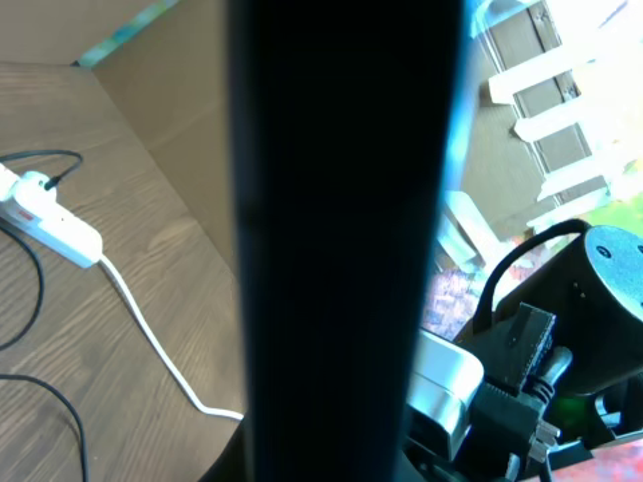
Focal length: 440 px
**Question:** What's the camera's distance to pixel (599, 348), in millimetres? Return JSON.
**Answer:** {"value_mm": 177}

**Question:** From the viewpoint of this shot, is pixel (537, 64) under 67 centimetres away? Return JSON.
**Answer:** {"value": false}

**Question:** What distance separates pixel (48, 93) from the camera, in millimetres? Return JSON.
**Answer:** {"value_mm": 743}

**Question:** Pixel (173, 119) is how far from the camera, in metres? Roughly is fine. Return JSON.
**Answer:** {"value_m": 0.97}

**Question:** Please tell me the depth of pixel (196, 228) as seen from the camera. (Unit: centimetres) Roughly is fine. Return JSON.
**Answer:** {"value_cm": 101}

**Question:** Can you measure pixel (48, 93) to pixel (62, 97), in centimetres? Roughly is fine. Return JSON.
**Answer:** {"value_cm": 3}

